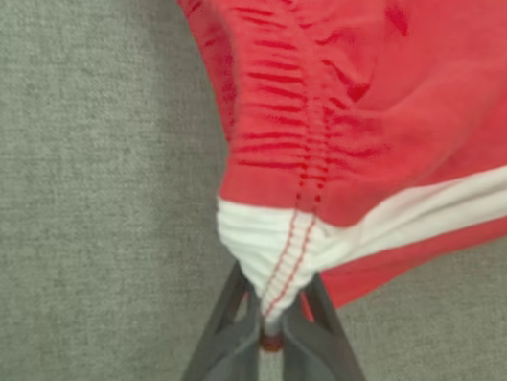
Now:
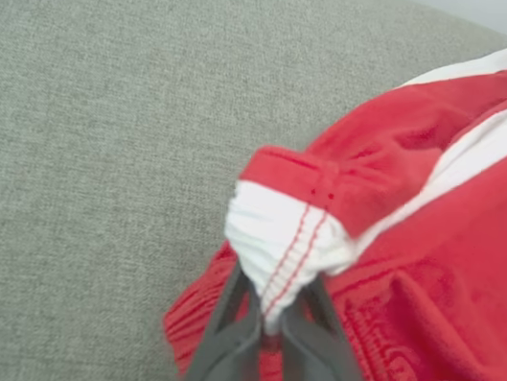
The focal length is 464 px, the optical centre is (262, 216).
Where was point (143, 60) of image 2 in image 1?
out of view
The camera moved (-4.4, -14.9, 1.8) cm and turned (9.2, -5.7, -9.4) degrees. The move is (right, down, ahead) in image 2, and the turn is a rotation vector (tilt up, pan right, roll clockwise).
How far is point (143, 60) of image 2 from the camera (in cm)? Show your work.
In image 1: out of view, so can't triangulate
Depth by eye ≈ 17.8 cm
